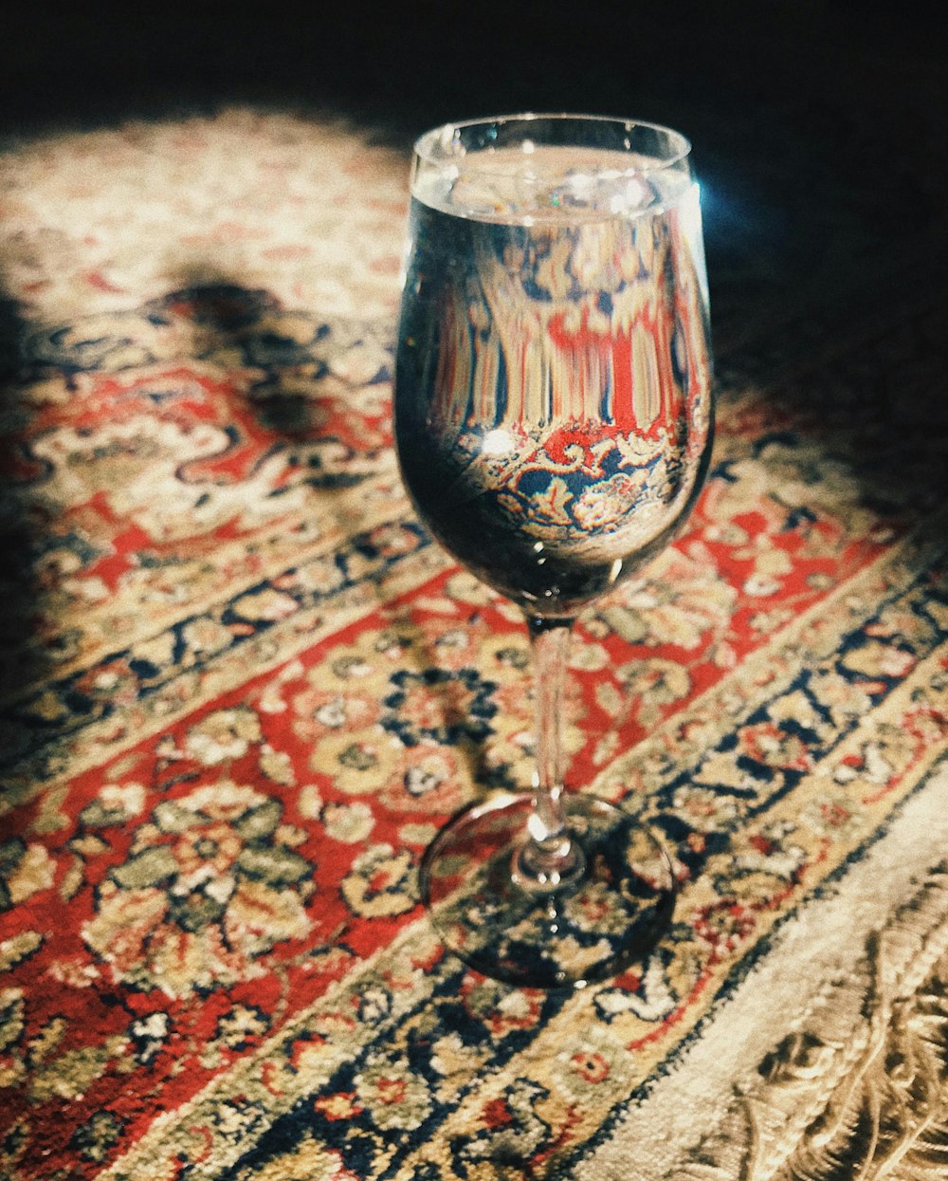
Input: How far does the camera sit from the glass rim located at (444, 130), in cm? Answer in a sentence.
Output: The distance between the lens and the glass rim located at (444, 130) is 36.9 centimetres.
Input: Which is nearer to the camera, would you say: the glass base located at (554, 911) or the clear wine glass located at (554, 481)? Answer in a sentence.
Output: Comparing the glass base located at (554, 911) and the clear wine glass located at (554, 481), the smaller distance from the camera belongs to the clear wine glass.
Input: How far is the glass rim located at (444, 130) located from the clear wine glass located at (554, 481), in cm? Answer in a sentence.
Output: The real-world distance between the glass rim located at (444, 130) and the clear wine glass located at (554, 481) is approximately 9.0 centimetres.
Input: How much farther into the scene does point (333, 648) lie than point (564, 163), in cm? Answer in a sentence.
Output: The depth gap between point (564, 163) and the farther point (333, 648) is 20.3 centimetres.
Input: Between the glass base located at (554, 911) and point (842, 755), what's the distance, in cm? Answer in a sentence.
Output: Point (842, 755) lies at a distance from the glass base located at (554, 911) of about 11.8 centimetres.
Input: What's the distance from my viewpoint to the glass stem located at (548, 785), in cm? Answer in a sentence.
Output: Measured from the camera, the glass stem located at (548, 785) is 45.2 centimetres away.
